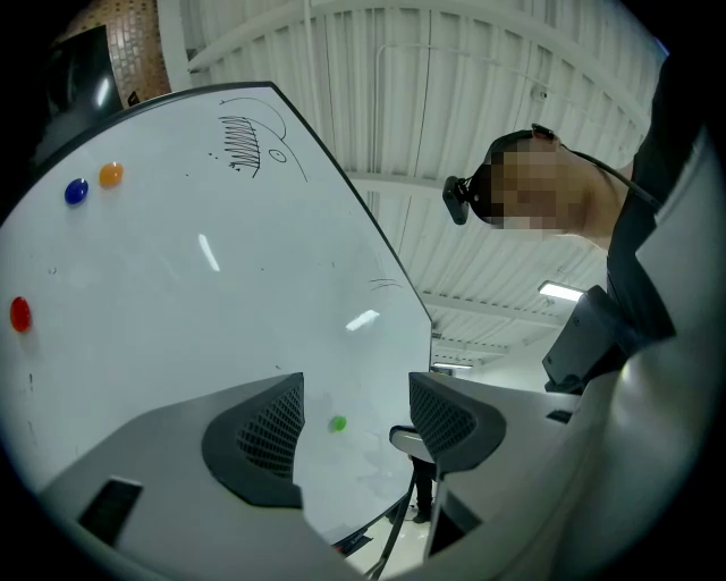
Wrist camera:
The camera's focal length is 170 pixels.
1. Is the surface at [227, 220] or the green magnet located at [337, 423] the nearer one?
the surface at [227, 220]
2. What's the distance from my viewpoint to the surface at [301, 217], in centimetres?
28.3 cm
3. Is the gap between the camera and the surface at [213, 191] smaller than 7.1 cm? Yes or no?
no
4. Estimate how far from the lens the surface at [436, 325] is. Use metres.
3.458 m
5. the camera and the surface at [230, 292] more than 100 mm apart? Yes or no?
yes
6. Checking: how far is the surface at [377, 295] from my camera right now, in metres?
0.464 m
